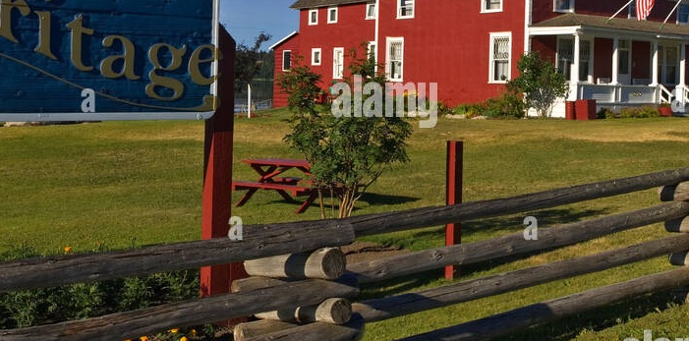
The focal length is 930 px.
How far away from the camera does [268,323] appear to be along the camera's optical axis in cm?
557

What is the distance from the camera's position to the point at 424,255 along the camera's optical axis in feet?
19.2

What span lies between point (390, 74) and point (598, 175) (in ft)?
74.2

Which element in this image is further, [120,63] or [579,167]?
[579,167]

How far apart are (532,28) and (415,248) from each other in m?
22.5

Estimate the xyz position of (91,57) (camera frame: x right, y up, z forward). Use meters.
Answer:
(-1.85, 0.83, 6.86)

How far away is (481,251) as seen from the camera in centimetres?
625

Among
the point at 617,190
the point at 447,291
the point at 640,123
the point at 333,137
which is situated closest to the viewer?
the point at 447,291

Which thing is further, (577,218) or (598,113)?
(598,113)

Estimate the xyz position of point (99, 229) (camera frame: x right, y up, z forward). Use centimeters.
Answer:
(-336, -81, 1293)

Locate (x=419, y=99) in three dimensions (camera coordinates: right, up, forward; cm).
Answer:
(292, 276, 3597)

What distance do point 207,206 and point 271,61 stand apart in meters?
65.5

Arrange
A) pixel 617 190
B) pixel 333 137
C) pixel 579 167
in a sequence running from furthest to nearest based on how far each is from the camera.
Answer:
pixel 579 167 > pixel 333 137 > pixel 617 190

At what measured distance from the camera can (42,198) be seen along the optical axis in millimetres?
16702

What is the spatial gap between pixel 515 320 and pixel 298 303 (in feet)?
5.72

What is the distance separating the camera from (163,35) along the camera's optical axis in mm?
7188

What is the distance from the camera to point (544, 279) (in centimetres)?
660

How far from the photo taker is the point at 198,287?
862 centimetres

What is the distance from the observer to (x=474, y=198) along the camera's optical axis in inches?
571

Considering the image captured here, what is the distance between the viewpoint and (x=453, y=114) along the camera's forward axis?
33724 mm

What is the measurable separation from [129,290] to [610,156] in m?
13.7

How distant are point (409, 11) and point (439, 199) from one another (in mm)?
24091

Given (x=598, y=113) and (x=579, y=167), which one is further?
(x=598, y=113)
